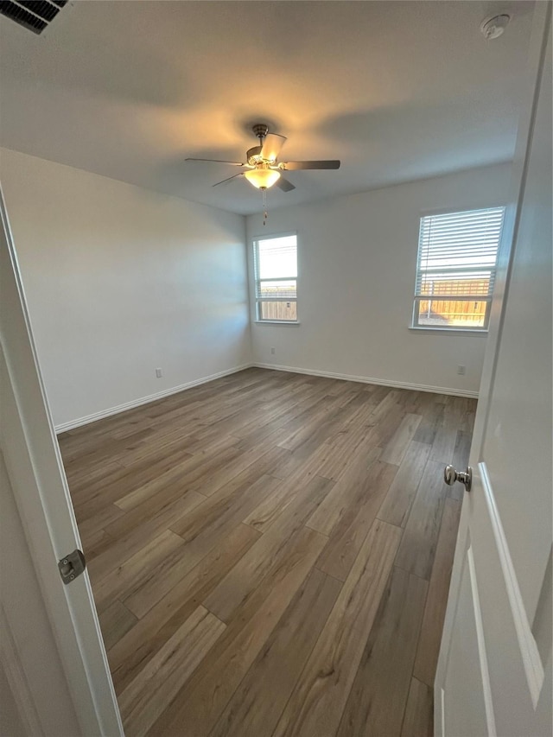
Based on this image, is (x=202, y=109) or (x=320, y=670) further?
(x=202, y=109)

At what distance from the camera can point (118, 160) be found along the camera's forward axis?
2.84 metres

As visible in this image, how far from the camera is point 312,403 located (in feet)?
12.5

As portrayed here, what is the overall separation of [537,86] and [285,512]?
2072 mm

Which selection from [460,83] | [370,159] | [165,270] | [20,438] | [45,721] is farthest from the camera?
[165,270]

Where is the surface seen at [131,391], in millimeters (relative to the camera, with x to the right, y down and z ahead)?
(-1853, 299, 3838)

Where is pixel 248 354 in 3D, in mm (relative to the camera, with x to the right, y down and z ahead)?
(-526, -259, 5613)

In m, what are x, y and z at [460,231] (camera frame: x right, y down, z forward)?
(2.17, -1.62, 3.54)

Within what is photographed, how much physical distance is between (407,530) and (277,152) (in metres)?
2.88

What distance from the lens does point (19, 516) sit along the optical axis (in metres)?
0.51

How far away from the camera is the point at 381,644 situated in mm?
1234

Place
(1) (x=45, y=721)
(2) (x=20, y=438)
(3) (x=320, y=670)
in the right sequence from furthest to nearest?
(3) (x=320, y=670)
(1) (x=45, y=721)
(2) (x=20, y=438)

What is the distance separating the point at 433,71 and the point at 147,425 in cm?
369

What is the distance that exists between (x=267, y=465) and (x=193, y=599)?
1154 millimetres

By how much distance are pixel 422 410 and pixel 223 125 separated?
11.0 feet

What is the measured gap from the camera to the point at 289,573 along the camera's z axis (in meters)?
1.54

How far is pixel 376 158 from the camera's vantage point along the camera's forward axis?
2.92 metres

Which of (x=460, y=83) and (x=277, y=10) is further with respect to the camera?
(x=460, y=83)

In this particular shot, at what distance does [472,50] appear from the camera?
1.62m

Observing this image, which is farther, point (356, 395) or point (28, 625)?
point (356, 395)

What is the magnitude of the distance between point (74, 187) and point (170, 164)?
3.36 feet

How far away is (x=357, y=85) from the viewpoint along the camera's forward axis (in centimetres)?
187

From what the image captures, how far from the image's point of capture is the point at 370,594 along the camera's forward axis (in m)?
1.43
